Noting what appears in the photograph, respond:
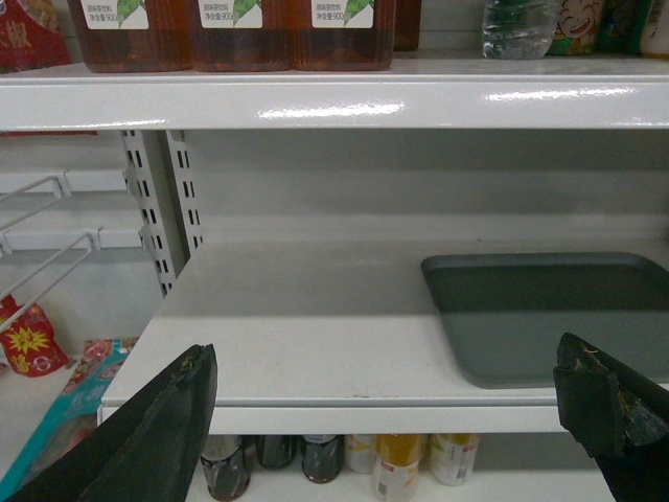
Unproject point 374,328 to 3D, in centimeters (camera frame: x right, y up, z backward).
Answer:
(3.7, -8.4, -50.8)

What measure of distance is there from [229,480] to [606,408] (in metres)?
0.619

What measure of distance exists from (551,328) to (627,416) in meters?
0.468

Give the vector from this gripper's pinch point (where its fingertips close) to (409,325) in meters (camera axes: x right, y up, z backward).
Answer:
(0.071, -0.058, -0.413)

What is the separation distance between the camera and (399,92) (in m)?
0.258

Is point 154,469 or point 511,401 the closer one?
point 154,469

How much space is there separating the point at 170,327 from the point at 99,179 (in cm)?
28.0

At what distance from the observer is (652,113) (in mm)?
264

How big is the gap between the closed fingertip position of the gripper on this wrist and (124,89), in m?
0.246

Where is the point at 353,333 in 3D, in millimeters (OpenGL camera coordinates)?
(12, -88, -503)

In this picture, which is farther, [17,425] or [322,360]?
[17,425]

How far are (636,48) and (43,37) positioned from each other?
2.128 feet

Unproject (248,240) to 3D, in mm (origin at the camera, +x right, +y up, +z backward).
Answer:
(-159, 32, -708)

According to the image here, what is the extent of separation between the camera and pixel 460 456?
0.591 metres

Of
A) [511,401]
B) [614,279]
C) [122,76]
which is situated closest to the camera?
[122,76]

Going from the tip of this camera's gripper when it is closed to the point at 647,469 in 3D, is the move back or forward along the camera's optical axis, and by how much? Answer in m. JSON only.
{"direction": "back", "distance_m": 0.025}

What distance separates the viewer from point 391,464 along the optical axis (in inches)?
22.25

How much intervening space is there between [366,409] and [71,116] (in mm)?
335

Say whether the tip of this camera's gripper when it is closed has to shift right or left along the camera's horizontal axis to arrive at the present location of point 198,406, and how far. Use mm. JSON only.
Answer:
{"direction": "left", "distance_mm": 40}

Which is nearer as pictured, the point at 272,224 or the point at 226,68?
the point at 226,68

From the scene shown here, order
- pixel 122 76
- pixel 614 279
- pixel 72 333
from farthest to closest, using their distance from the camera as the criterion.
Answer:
pixel 72 333 > pixel 614 279 > pixel 122 76

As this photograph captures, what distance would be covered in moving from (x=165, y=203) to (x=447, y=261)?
458mm

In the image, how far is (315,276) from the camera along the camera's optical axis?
2.020 feet

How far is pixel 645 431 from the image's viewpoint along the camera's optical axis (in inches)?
2.94

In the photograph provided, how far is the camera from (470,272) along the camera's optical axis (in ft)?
2.020

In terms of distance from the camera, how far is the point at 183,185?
26.01 inches

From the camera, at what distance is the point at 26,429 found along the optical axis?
662 millimetres
